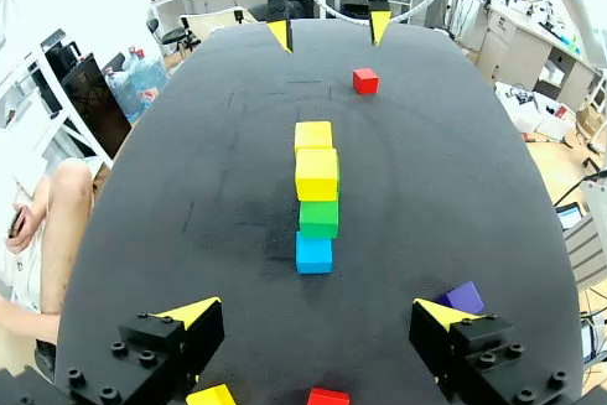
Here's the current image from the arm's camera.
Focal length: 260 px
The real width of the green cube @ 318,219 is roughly 1.1 inches.
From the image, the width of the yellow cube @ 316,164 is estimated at 1.2 inches.
